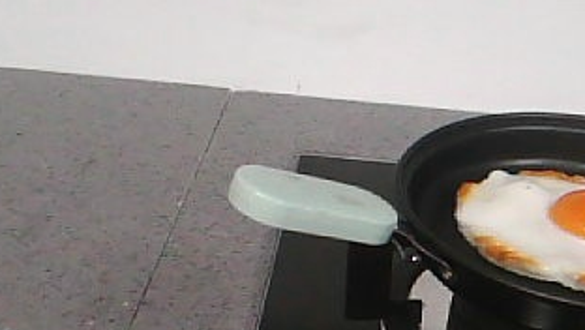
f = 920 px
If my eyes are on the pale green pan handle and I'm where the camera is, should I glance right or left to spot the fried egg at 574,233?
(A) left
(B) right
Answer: (B) right
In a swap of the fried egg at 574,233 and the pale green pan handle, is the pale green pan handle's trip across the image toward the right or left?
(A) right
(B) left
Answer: (A) right
